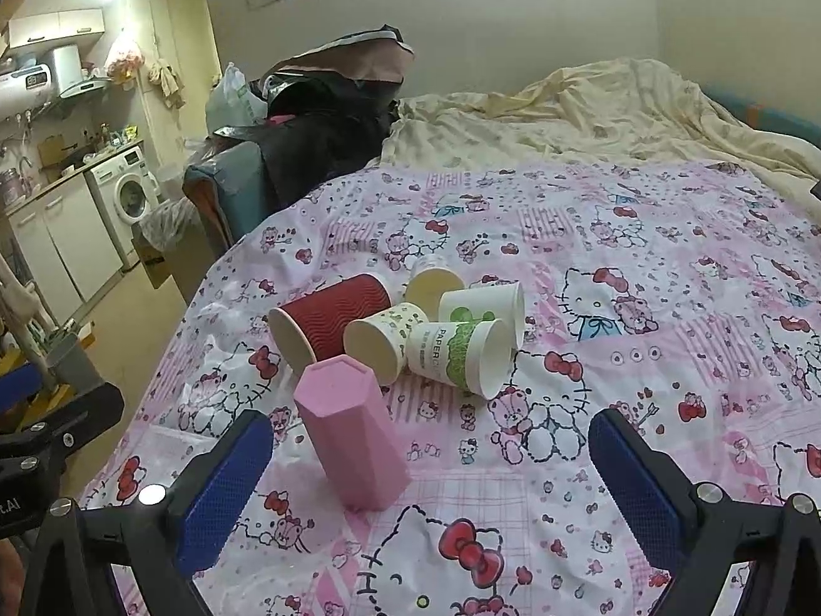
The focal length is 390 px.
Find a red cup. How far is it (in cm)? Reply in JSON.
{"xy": [308, 325], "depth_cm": 36.1}
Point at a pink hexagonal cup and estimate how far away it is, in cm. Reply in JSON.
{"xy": [339, 399], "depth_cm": 22.1}
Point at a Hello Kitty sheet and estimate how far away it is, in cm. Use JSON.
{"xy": [683, 297], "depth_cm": 40.5}
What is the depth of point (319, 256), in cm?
61.2
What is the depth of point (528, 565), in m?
0.214
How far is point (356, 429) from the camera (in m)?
0.222
